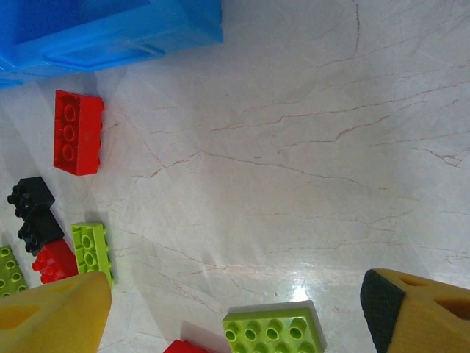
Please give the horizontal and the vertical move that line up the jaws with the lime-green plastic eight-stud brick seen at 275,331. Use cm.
Right: 2.7 cm and down: 10.1 cm
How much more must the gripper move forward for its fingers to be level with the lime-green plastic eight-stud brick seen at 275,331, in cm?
~5.6 cm
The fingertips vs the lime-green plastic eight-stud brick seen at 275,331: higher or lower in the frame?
Higher
